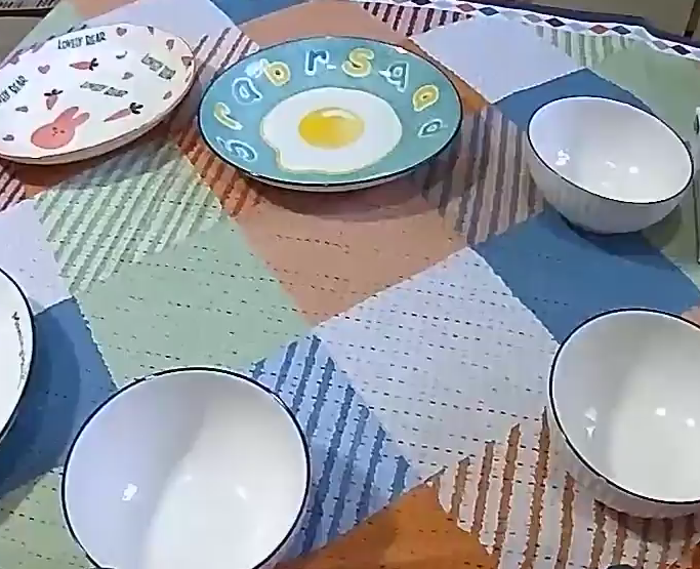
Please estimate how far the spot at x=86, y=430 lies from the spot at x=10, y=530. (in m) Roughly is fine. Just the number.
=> 0.09
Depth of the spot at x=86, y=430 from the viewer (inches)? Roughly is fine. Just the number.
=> 14
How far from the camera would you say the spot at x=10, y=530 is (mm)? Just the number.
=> 374
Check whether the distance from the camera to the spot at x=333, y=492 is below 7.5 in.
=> no
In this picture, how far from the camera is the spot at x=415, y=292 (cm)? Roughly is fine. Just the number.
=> 48
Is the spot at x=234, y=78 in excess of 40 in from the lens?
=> no
